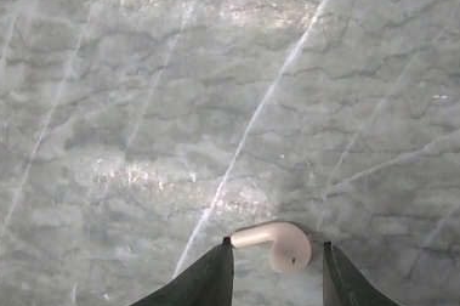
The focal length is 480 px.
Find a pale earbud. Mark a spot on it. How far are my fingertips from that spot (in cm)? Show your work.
Where the fingertips would meet: pixel (275, 258), depth ≈ 14.9 cm
Pale earbud: pixel (290, 250), depth ≈ 17.3 cm
Ahead = object depth − fingertip depth = 17.3 − 14.9 = 2.4 cm
Right of the fingertips ≈ 0.5 cm
Down from the fingertips ≈ 0.0 cm
Straight-line distance = √(ahead² + right² + down²) = √(2.4² + 0.5² + 0.0²) = 2.5 cm
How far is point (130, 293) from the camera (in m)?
0.202
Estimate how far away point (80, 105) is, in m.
0.186
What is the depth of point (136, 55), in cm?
17.6
